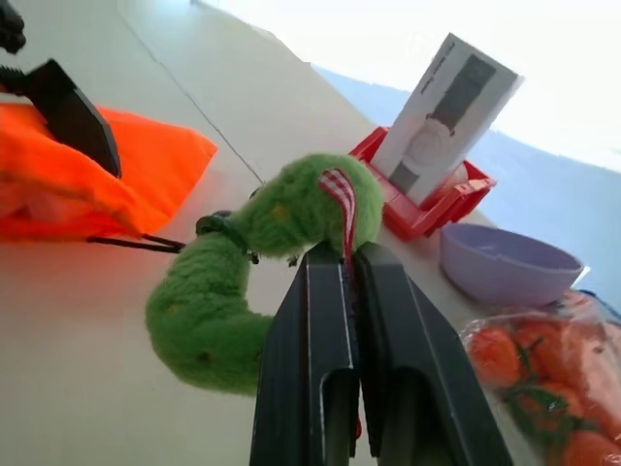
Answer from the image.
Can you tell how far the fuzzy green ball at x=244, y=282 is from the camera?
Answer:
Its depth is about 10.8 cm.
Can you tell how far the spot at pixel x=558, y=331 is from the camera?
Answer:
Its depth is about 29.5 cm.
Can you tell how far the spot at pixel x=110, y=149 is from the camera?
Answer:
Its depth is about 22.3 cm.
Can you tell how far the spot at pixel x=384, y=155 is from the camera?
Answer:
Its depth is about 44.0 cm.
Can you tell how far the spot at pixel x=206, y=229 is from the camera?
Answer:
Its depth is about 11.5 cm.
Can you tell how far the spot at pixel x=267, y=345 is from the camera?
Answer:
Its depth is about 6.6 cm.
